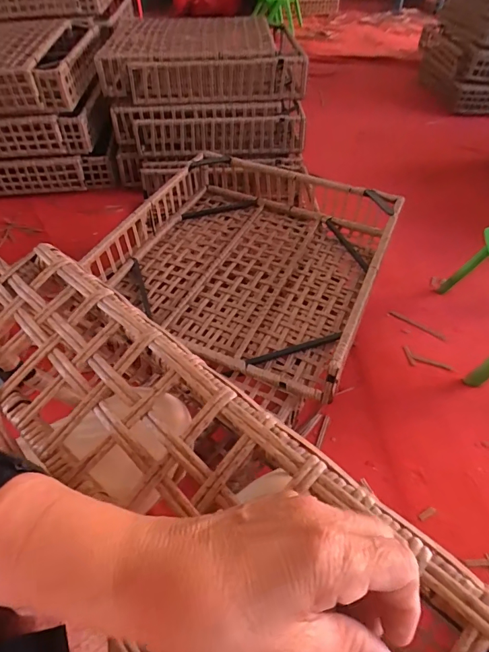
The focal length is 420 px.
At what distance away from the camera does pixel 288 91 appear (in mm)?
1648

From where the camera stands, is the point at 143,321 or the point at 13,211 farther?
the point at 13,211

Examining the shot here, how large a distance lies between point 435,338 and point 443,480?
0.436m

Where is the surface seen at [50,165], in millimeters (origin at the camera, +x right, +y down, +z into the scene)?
(-721, -596, 1562)

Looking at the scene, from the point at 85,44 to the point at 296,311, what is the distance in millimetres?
1292

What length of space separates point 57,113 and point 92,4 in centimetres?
74.4

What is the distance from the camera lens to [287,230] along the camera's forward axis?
1.287m

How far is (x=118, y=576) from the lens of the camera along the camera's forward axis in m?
0.182

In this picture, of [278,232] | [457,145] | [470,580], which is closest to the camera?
[470,580]

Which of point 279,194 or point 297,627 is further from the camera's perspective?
point 279,194

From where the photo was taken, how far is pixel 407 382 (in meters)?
1.113

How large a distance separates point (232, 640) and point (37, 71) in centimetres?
161.0

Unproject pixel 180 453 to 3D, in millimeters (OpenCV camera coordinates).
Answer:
(-44, 89, 294)

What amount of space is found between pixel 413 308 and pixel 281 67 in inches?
40.55

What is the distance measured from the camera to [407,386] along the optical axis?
43.51 inches

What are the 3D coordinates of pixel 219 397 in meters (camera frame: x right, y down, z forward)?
(-0.019, 0.052, 0.309)

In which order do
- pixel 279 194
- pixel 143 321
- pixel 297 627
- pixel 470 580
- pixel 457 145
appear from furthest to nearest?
1. pixel 457 145
2. pixel 279 194
3. pixel 143 321
4. pixel 470 580
5. pixel 297 627

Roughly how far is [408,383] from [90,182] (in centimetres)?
138.8

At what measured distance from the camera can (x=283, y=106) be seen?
65.70 inches

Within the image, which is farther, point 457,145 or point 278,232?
point 457,145

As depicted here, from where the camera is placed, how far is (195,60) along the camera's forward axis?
1496mm

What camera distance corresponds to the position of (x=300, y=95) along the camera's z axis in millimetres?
1678

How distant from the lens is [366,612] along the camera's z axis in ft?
0.690
